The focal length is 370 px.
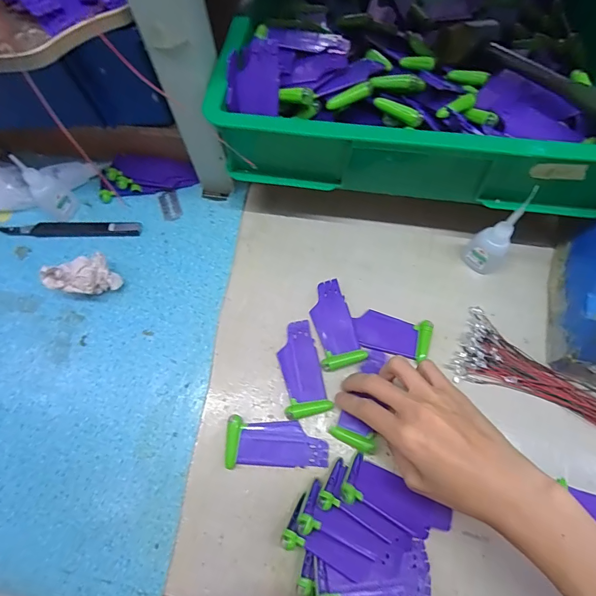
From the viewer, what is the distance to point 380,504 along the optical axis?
1.002 feet

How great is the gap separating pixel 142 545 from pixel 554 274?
45.7 cm

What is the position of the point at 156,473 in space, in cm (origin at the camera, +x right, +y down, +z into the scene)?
(-12.5, 15.6, 32.8)

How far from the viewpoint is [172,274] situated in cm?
40.1

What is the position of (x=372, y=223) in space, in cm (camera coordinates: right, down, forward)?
(8.3, -8.3, 41.4)

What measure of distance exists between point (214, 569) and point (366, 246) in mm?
327

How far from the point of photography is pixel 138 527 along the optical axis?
0.31 m

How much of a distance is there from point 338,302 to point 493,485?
19.9 cm

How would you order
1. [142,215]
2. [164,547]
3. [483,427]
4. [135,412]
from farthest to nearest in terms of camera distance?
1. [142,215]
2. [135,412]
3. [164,547]
4. [483,427]

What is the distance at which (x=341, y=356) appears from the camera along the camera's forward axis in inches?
13.88

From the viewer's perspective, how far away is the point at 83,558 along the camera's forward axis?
302 millimetres

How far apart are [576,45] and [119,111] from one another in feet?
1.47

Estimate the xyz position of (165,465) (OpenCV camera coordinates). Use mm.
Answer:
(-118, 150, 331)

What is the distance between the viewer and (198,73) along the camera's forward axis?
0.30m

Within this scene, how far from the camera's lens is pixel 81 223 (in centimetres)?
42.6

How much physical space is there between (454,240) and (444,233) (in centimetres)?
1.4

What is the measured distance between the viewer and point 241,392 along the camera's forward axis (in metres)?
0.35

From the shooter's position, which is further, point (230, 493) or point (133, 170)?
point (133, 170)

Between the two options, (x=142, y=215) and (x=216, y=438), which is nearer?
(x=216, y=438)

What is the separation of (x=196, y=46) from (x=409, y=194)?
222 mm

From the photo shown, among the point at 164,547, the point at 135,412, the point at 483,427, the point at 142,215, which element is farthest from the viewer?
the point at 142,215

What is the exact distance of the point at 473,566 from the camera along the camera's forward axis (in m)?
0.29
